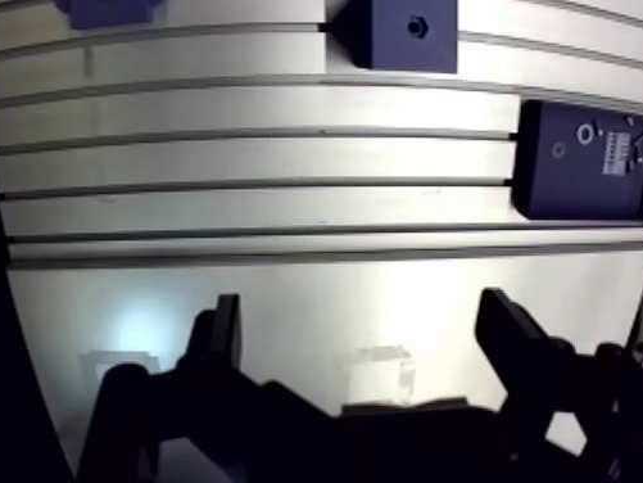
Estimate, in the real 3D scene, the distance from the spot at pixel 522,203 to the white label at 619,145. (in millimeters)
154 millimeters
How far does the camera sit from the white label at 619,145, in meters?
0.49 meters
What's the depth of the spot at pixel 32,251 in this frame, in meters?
0.47 meters
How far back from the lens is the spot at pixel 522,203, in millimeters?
494 millimeters
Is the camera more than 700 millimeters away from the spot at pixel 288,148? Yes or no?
no
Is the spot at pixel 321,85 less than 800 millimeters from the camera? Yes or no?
yes
